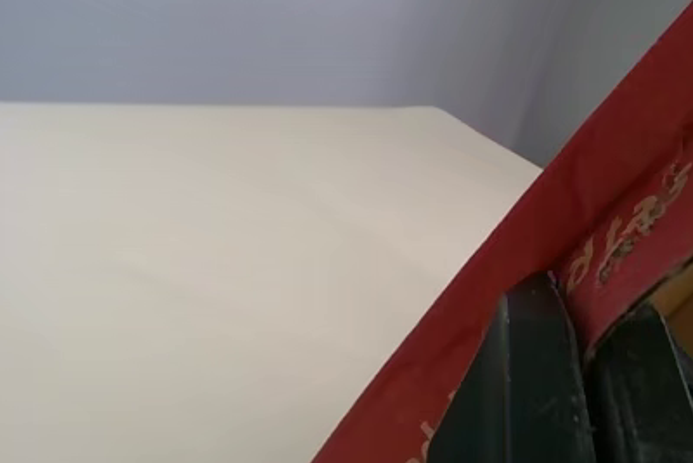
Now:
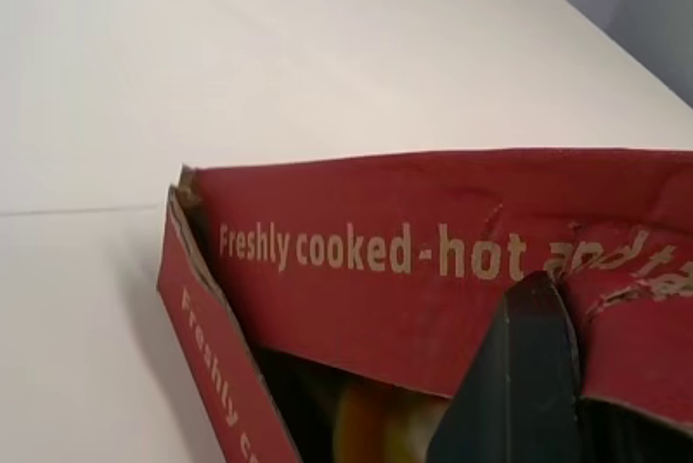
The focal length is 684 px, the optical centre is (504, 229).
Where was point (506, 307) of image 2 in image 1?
on the gripper
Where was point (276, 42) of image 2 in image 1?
[219, 316]
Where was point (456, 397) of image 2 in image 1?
on the gripper
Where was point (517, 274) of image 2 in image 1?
moved
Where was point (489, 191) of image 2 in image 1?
moved
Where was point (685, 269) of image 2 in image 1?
on the gripper
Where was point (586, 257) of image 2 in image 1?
moved
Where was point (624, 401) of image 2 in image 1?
on the gripper
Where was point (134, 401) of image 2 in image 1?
out of view
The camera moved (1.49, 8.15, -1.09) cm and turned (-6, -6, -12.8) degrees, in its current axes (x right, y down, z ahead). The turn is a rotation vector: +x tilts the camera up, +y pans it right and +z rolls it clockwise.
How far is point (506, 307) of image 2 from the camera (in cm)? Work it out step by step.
In image 1: it moves with the camera, so can't triangulate
Estimated depth ≈ 8.3 cm
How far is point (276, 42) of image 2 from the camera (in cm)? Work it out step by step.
In image 1: (219, 316)
Lens distortion: small
Corrected for the turn = (219, 316) rotated by (6, 6, 12.8) degrees = (296, 188)
Parallax in y = 188 - 42 = 146 px
Pixels from centre = 188 - 229 = -41 px
Depth = (focal length * move down - pixels from centre * move ahead) / parallax = (684 * 8.15 - (-41) * (-1.09)) / 146 = (5574.6 - 44.69) / 146 = 5529.91 / 146 = 37.9 cm
